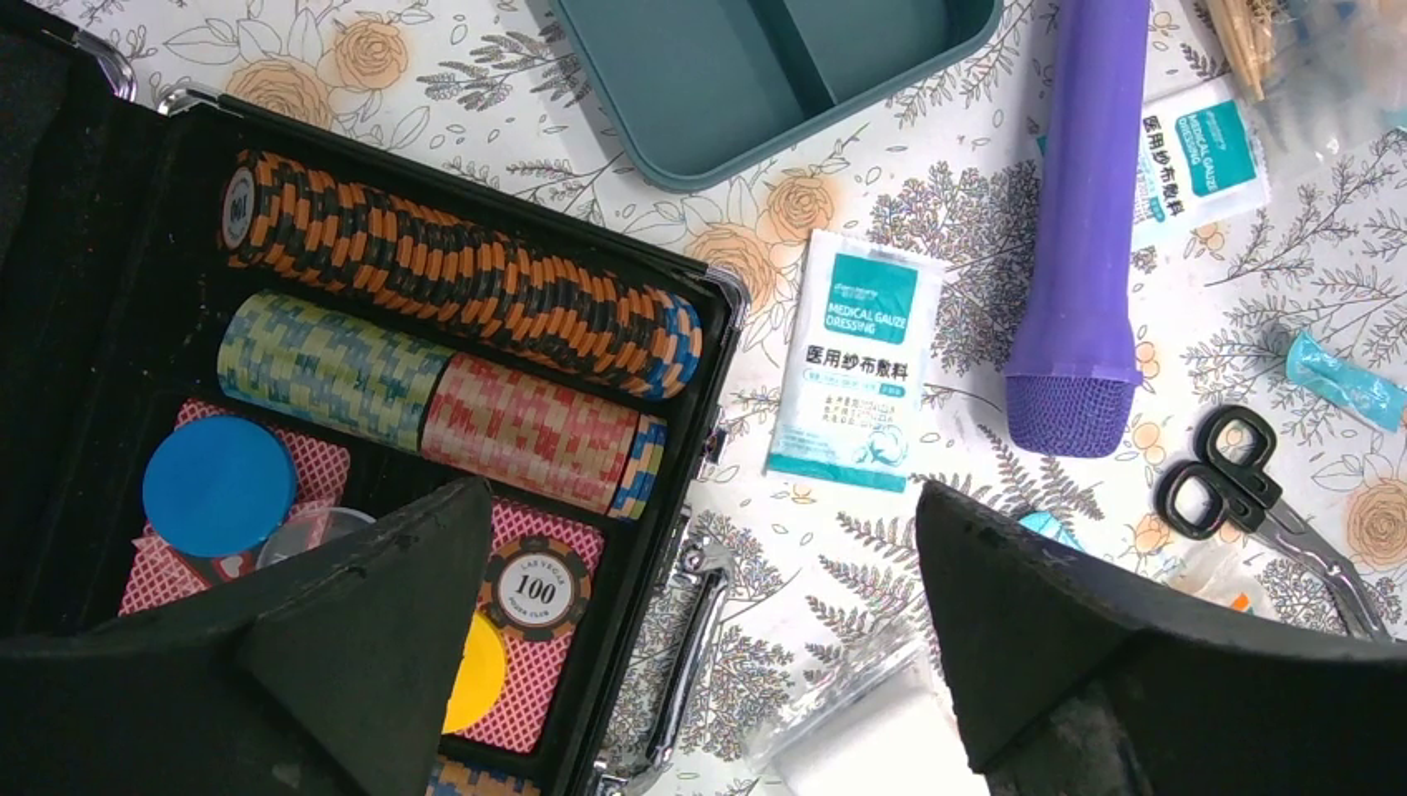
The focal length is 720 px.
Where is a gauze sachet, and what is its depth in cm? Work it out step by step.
Pixel: (866, 310)
Edge pixels: (835, 481), (881, 245)
Apparent size = √((881 - 835)² + (481 - 245)²) = 240 px
True size ≈ 9.9 cm
Depth = focal length · true size / apparent size = 720 · 9.9 / 240 = 29.7 cm
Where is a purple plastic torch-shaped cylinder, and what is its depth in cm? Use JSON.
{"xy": [1072, 372], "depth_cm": 25.9}
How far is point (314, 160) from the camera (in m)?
0.243
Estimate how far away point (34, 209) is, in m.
0.221
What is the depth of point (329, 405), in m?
0.233
